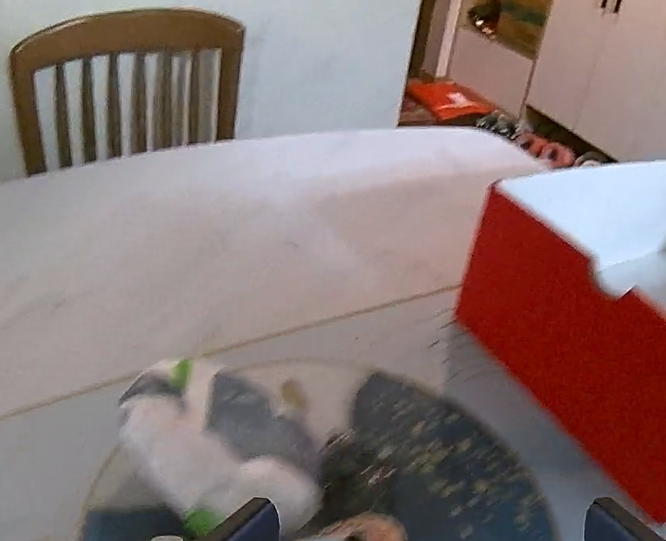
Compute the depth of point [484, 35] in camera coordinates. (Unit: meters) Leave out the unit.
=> 2.806
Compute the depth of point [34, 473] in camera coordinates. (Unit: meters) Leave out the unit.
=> 0.286
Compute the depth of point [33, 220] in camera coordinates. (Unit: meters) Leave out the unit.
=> 0.481
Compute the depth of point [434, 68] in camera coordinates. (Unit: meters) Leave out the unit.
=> 3.135
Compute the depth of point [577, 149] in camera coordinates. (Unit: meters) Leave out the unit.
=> 2.480
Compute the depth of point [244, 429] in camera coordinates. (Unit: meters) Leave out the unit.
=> 0.259
